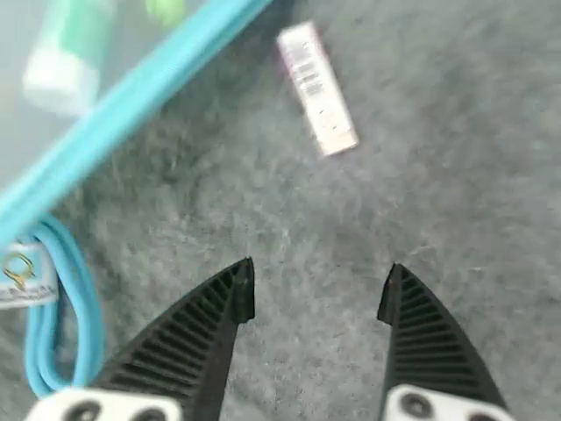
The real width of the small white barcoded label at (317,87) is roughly 20 millimetres.
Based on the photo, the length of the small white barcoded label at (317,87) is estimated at 62 millimetres.
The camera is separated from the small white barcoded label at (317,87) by 186 millimetres.
